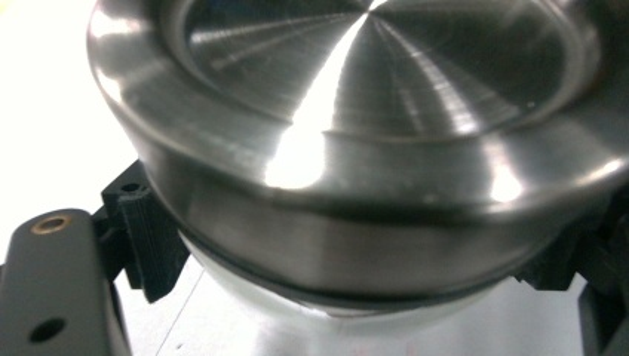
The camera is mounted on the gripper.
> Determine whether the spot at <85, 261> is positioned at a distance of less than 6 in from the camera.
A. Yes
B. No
A.
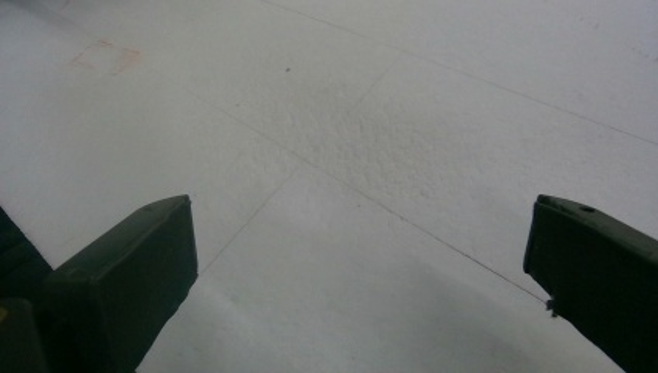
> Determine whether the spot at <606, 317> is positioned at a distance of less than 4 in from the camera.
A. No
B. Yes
B.
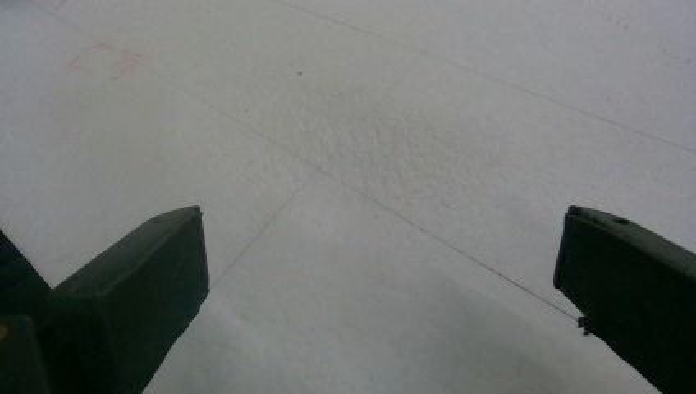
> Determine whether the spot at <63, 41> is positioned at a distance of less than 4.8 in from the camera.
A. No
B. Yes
A.
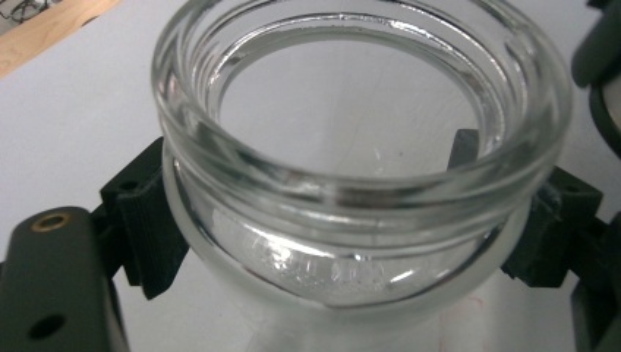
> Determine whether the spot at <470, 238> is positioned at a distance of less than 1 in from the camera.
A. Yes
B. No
B.
